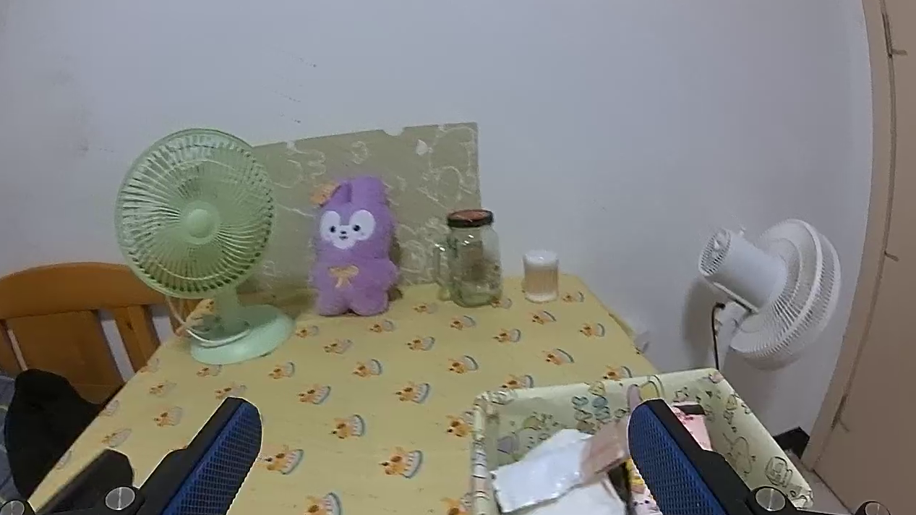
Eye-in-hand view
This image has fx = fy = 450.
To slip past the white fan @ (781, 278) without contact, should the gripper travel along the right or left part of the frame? Left.
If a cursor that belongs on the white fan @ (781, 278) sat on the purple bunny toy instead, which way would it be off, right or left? Left.
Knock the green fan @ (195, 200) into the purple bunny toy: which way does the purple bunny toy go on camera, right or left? Right.
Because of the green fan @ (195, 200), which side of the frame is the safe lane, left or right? Right.
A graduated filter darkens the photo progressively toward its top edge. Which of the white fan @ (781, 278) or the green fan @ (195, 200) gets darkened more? The green fan.
